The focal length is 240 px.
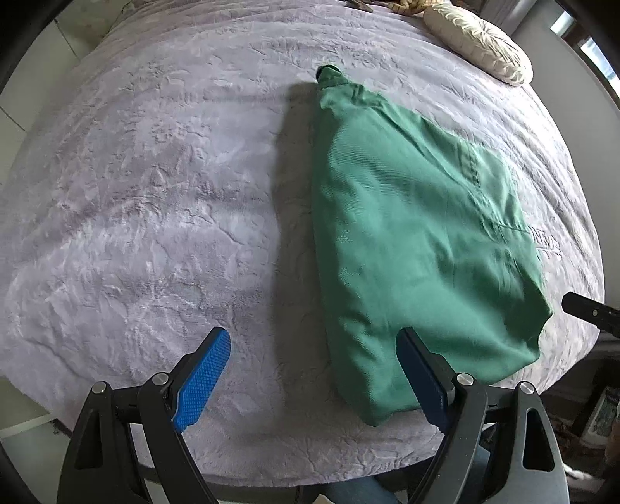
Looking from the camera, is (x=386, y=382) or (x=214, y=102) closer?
(x=386, y=382)

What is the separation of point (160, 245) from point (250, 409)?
189 millimetres

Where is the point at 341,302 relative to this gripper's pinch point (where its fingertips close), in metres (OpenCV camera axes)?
(0.023, -0.004, 0.045)

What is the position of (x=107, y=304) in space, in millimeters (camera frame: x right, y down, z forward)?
(-225, 47, 190)

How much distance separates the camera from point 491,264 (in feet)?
0.626

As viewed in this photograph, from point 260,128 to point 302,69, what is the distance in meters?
0.141

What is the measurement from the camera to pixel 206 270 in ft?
0.705

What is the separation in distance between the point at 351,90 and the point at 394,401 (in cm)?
32.2

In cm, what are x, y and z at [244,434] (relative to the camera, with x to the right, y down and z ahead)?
(-6.8, 17.7, 19.1)

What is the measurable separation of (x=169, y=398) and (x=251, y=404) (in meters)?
0.168

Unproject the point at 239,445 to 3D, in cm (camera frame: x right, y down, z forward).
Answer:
(-7.5, 19.2, 18.8)

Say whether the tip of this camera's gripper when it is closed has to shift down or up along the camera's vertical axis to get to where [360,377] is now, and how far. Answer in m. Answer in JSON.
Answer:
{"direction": "down", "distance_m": 0.050}

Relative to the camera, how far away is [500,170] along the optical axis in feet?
0.741

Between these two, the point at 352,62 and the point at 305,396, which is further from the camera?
the point at 352,62

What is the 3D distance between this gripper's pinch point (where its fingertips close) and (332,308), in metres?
0.052

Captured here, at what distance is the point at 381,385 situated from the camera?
155mm

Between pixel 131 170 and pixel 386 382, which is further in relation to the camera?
pixel 131 170

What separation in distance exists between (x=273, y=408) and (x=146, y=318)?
6.12 inches

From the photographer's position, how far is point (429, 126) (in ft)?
0.767

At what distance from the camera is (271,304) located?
217mm

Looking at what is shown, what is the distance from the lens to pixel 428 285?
186 mm

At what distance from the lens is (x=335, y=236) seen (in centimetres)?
18.8

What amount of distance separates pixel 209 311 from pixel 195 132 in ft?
0.704

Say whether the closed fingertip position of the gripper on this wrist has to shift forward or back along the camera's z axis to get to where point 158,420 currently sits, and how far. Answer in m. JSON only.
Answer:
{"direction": "back", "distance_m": 0.084}

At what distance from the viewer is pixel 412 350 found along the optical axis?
9.2 centimetres
